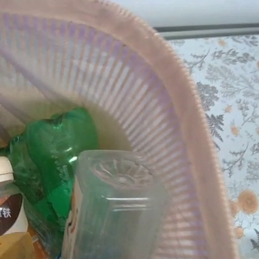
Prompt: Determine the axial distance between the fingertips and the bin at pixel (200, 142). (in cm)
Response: ~8.2 centimetres

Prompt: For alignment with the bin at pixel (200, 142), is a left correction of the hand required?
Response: no

